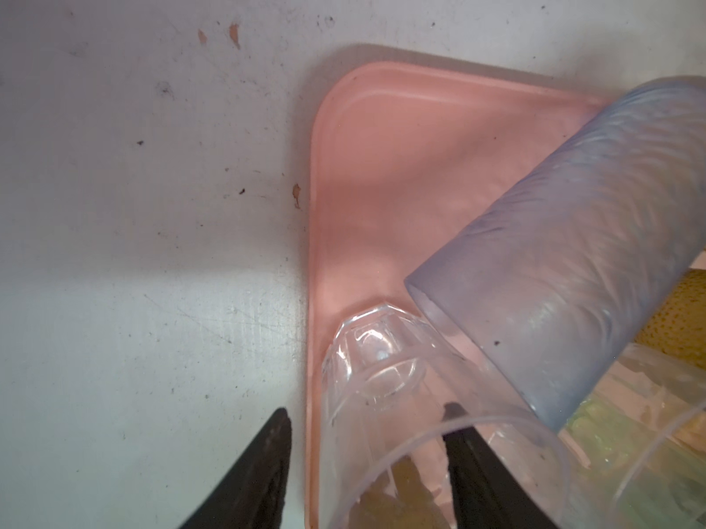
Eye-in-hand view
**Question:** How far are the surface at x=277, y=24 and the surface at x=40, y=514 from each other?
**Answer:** 10.0in

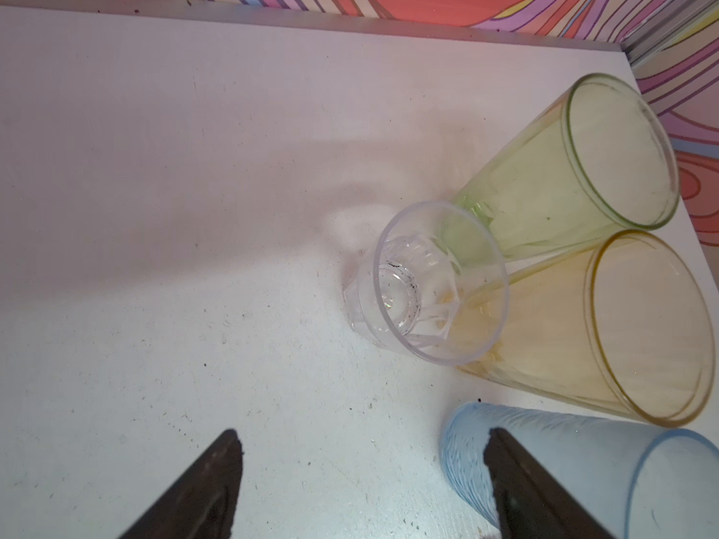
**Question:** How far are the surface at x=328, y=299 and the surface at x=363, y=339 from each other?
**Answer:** 1.5in

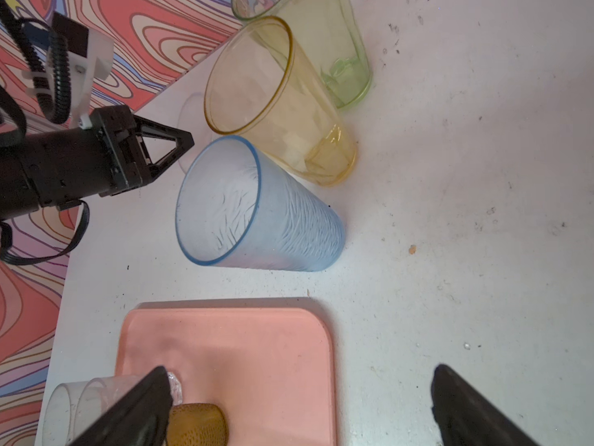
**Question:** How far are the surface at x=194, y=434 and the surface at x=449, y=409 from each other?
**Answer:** 10.4in

